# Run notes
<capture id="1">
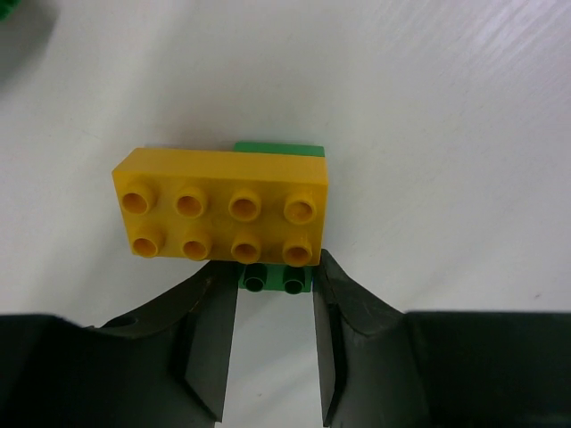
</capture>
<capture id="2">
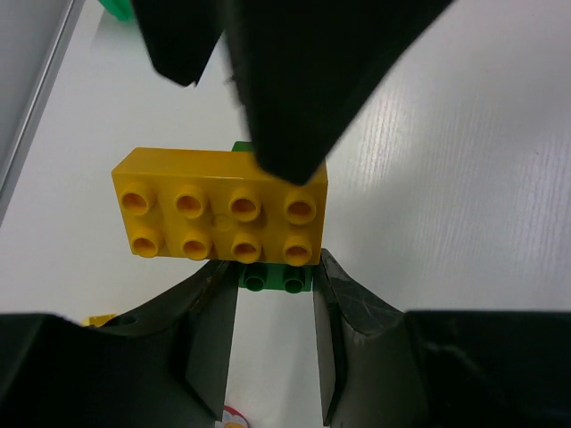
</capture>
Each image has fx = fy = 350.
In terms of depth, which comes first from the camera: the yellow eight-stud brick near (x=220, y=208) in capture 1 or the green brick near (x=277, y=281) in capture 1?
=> yellow eight-stud brick
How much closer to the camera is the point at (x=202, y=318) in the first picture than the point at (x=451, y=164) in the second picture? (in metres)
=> 0.240
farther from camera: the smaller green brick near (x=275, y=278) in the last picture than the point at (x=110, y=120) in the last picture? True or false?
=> False.
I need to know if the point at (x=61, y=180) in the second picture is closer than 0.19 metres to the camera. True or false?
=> False.
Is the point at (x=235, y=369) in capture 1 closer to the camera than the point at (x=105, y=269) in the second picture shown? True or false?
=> True.
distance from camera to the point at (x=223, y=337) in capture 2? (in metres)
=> 0.112
